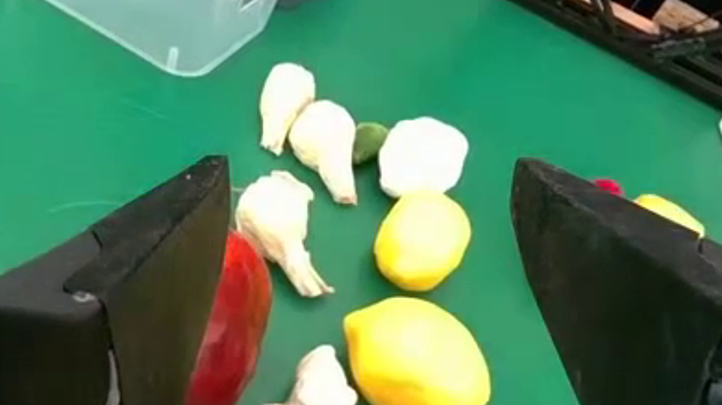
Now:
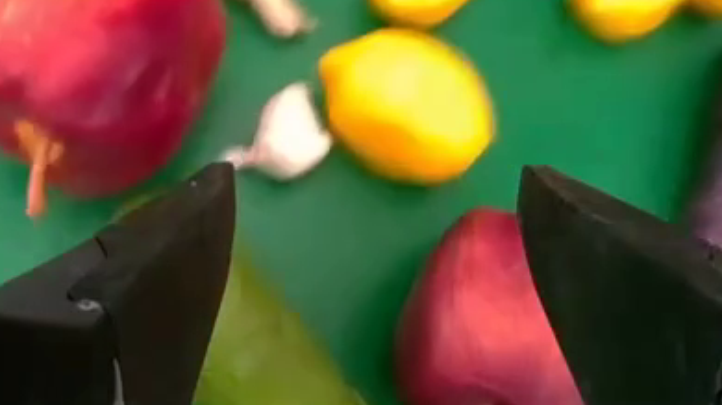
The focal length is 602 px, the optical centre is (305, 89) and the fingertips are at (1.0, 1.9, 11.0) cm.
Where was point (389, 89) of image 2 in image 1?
[407, 349]
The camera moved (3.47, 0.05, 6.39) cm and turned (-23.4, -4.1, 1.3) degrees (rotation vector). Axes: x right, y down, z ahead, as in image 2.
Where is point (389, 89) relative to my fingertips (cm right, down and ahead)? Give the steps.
Same point in image 1: (407, 349)
Lens distortion: small
Without the rotation = (407, 349) rotated by (23.4, 4.1, -1.3) degrees = (445, 88)
Parallax in x = 445 − 389 = 56 px
Pixels from centre = 445 − 305 = 140 px
Depth = (focal length × move right − pixels from centre × move ahead) ÷ parallax = (602 × 3.47 − 140 × 6.39) ÷ 56 = (2088.94 − 894.6) ÷ 56 = 1194.34 ÷ 56 = 21.3 cm
Right of the camera = (x − centre x) × depth ÷ focal length = (389 − 305) × 21.3 ÷ 602 = 3.0 cm
Down from the camera = (y − centre y) × depth ÷ focal length = (89 − 89) × 21.3 ÷ 602 = 0.0 cm
From the fingertips = (right, down, depth) − fingertips = (3.0, 0.0, 21.3) − (1.0, 1.9, 11.0) = (2.0, -1.9, 10.3) cm
Between the fingers? no
